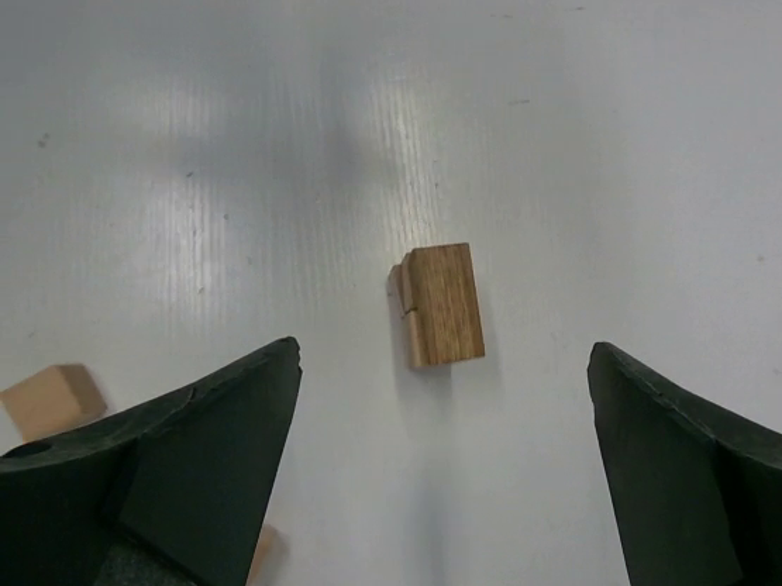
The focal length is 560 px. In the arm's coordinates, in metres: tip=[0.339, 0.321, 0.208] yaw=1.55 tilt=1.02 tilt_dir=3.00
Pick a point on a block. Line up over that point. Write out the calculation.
Block: pixel (433, 281)
Where the gripper would land: (399, 357)
Error right in the image ≈ 0.011 m
Error up in the image ≈ 0.037 m
Image right, in the arm's axes = (cos(yaw), sin(yaw)) = (cos(1.55), sin(1.55)) = (0.021, 1.000)
Image up, in the arm's axes = (-sin(yaw), cos(yaw)) = (-1.000, 0.021)
Move = error right × image right + error up × image up = 0.011 × (0.021, 1.000) + 0.037 × (-1.000, 0.021) = (-0.037, 0.012) m
Goal = tip + move = (0.339, 0.321) + (-0.037, 0.012) = (0.302, 0.333) m
Length of the move = √((-0.037)² + 0.012²) = 0.039 m
Lined up before the move (within 0.02 m)? 0.039 ≥ 0.02, so no
